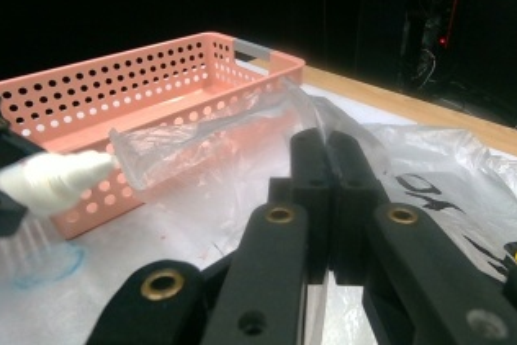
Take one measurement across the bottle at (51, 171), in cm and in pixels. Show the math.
True size ≈ 3.2 cm
Edge pixels: (43, 152), (67, 208)
Size in the image = sqrt((67 - 43)^2 + (208 - 152)^2) = 61 px
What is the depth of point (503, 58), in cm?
163.7
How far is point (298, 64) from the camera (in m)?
0.393
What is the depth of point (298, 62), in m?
0.395
